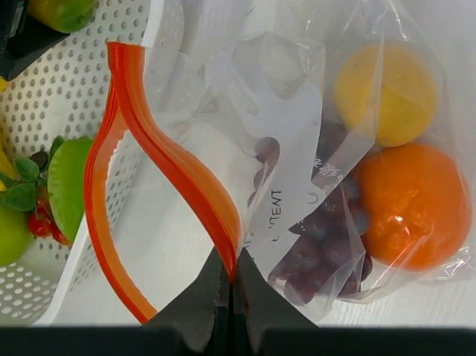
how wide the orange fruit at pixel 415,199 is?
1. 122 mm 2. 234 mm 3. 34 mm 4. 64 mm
4

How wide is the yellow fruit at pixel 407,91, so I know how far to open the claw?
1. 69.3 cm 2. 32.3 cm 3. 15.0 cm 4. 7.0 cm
4

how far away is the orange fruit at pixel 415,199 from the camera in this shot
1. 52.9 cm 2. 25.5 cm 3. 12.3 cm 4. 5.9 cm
2

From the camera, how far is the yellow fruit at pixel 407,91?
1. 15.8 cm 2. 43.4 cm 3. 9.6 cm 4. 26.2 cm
4

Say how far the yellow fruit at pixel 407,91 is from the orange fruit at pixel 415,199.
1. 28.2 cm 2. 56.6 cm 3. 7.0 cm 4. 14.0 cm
3

